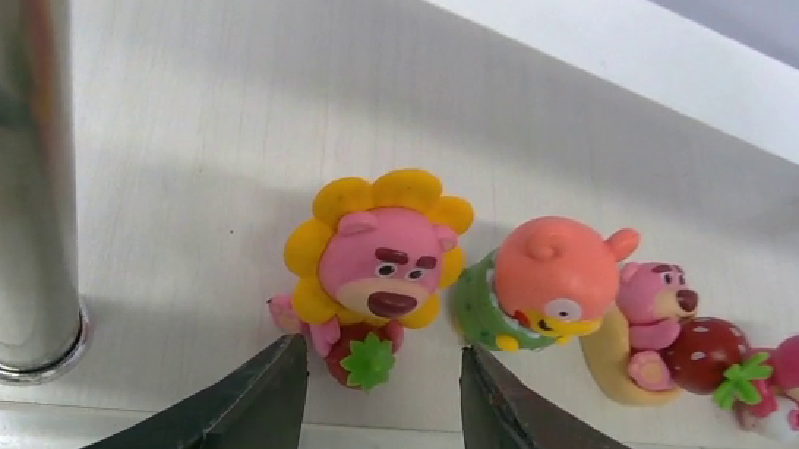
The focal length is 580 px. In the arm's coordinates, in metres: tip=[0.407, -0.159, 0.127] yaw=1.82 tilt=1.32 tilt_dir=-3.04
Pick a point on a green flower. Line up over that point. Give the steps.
Green flower: pixel (736, 386)
Going straight down, the gripper lands at: (347, 372)
Error right in the image ≈ 0.145 m
Error up in the image ≈ 0.007 m, after correcting for the viewing angle (in raw pixels, the point is below the landing spot)
Image right, in the arm's axes = (cos(yaw), sin(yaw)) = (cos(1.82), sin(1.82)) = (-0.247, 0.969)
Image up, in the arm's axes = (-sin(yaw), cos(yaw)) = (-0.969, -0.247)
Move = error right × image right + error up × image up = 0.145 × (-0.247, 0.969) + 0.007 × (-0.969, -0.247) = (-0.043, 0.139) m
Goal = tip + move = (0.407, -0.159) + (-0.043, 0.139) = (0.364, -0.020) m
Distance to move = √((-0.043)² + 0.139²) = 0.145 m
Lined up already (within 0.02 m)? 0.145 ≥ 0.02, so no
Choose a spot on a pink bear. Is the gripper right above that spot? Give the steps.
Pink bear: pixel (656, 299)
Going straight down, the gripper lands at: (347, 372)
Error right in the image ≈ 0.129 m
Error up in the image ≈ 0.045 m
Image right, in the arm's axes = (cos(yaw), sin(yaw)) = (cos(1.82), sin(1.82)) = (-0.247, 0.969)
Image up, in the arm's axes = (-sin(yaw), cos(yaw)) = (-0.969, -0.247)
Move = error right × image right + error up × image up = 0.129 × (-0.247, 0.969) + 0.045 × (-0.969, -0.247) = (-0.075, 0.114) m
Goal = tip + move = (0.407, -0.159) + (-0.075, 0.114) = (0.332, -0.045) m
Distance to move = √((-0.075)² + 0.114²) = 0.136 m
Lined up (within 0.02 m)? 0.136 ≥ 0.02, so no
